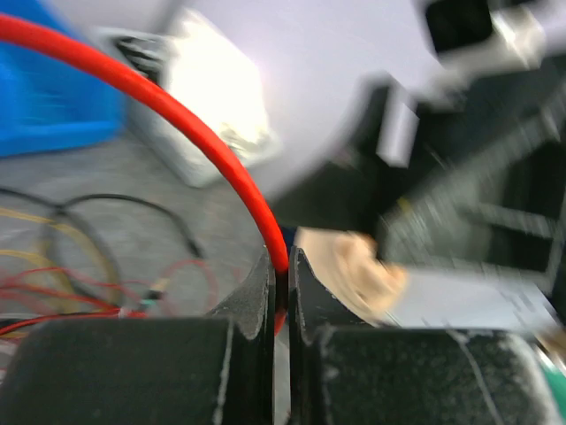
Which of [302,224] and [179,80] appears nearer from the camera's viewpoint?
[302,224]

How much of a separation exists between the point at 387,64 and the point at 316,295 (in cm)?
66.9

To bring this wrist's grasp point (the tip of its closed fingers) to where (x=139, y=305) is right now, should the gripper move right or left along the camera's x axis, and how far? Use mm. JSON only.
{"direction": "left", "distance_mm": 185}

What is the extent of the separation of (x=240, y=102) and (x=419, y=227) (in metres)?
0.626

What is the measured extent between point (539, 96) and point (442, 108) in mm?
69

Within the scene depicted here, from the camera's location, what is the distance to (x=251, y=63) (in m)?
0.732

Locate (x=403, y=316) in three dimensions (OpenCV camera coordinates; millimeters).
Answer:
(266, 236, 794)

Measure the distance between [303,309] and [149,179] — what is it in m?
0.568

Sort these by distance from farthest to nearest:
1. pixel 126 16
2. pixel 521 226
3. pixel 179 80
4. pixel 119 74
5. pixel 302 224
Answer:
1. pixel 126 16
2. pixel 179 80
3. pixel 302 224
4. pixel 521 226
5. pixel 119 74

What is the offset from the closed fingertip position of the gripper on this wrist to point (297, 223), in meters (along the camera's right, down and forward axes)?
(0.007, -0.013, 0.035)

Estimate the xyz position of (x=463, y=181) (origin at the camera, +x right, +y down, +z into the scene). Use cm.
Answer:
(6.2, -1.2, 12.1)

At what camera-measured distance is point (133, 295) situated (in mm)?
437

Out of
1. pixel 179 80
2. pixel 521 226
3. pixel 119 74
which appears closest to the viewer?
pixel 119 74

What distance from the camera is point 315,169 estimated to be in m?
0.186

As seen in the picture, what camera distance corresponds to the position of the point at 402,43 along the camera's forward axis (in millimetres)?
637

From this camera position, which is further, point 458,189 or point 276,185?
point 276,185

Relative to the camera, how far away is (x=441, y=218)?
118 mm

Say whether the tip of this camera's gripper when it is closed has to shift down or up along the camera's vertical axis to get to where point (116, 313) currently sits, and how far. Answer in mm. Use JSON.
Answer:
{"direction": "down", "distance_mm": 100}

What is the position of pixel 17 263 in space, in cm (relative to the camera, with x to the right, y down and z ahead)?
(-29.5, 5.4, 37.3)

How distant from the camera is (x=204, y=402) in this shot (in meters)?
0.031

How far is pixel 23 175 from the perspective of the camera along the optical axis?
0.444 meters

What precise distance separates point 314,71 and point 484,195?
0.650 meters

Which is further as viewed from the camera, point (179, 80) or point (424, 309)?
point (424, 309)

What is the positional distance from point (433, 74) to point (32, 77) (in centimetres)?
69.0

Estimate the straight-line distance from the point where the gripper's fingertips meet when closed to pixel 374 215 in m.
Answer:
0.089

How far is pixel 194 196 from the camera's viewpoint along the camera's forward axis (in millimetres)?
638

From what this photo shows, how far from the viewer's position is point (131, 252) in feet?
1.558
